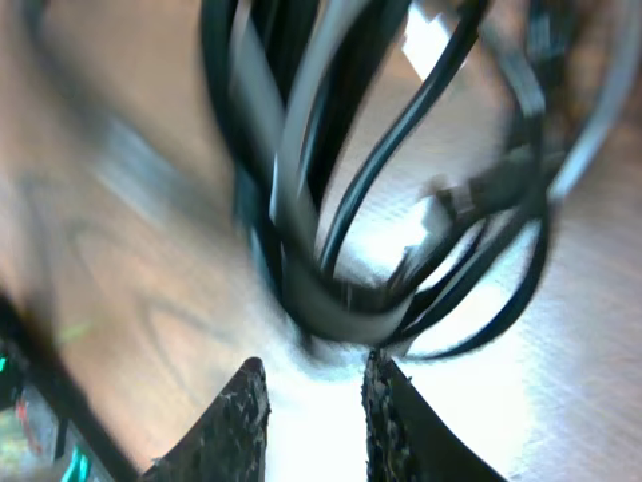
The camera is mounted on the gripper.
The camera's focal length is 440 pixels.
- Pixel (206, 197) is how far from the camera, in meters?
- 0.27 m
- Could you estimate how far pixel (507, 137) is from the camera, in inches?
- 7 in
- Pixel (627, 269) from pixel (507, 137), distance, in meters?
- 0.06 m
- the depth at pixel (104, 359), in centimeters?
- 38 cm
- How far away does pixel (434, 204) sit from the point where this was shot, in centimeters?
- 19 cm
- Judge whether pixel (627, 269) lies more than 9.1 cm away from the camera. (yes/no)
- yes
